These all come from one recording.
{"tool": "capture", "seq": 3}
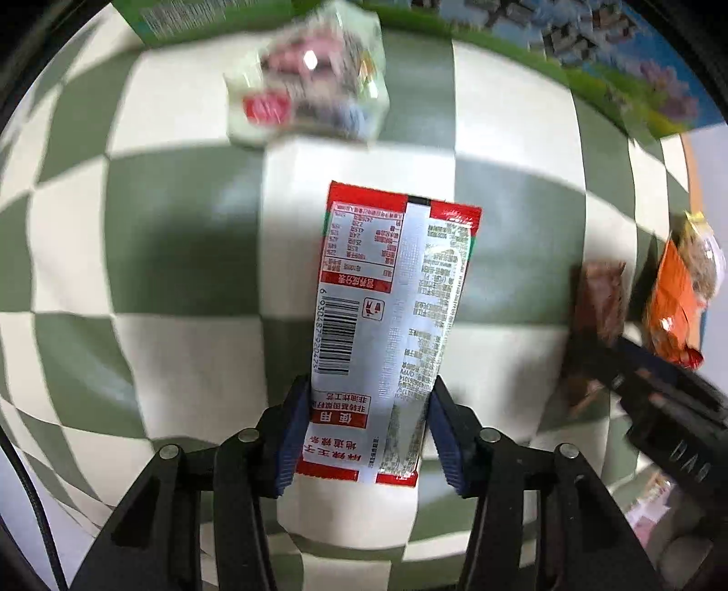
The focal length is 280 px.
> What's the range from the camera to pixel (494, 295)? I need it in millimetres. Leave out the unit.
111
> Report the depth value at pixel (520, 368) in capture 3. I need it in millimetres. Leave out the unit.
120
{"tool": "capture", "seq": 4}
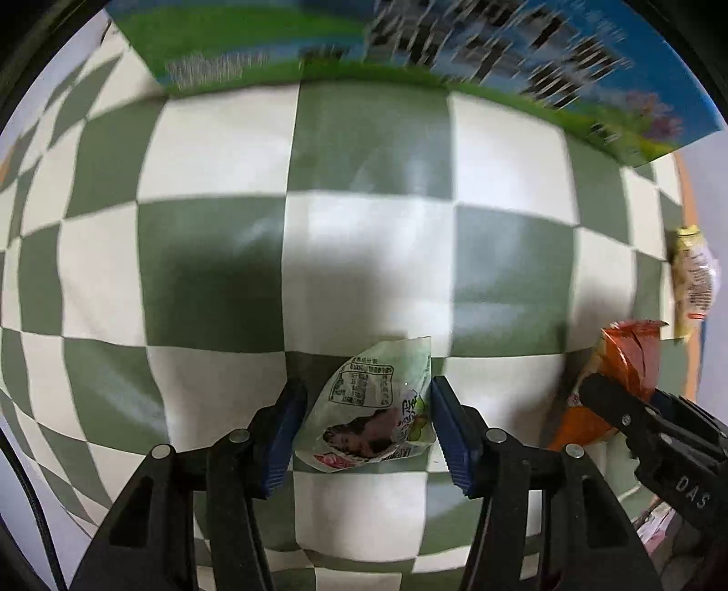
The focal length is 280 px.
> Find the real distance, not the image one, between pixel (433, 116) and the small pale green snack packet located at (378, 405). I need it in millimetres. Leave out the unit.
135
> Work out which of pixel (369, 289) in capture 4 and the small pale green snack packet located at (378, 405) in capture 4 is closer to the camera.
small pale green snack packet located at (378, 405) in capture 4
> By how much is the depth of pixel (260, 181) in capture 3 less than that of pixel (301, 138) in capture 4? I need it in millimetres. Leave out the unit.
20
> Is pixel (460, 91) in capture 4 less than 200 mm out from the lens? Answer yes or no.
Yes
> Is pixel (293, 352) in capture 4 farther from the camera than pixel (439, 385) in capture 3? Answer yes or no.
Yes
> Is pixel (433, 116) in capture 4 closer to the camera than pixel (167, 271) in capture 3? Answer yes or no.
No
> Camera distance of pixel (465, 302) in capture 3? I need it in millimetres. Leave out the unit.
110
